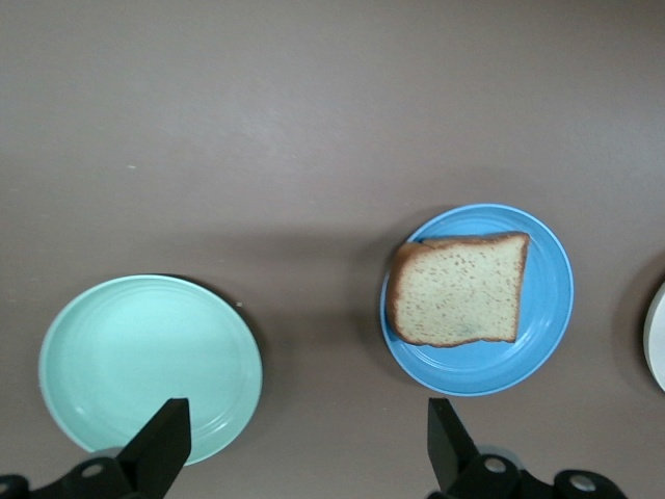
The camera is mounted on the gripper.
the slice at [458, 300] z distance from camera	377 mm.
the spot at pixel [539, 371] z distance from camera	445 mm.
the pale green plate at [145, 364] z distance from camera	396 mm.
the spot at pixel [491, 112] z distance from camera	387 mm.
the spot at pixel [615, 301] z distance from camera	439 mm.
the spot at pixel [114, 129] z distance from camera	357 mm.
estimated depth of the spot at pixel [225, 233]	384 mm.
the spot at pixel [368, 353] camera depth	422 mm.
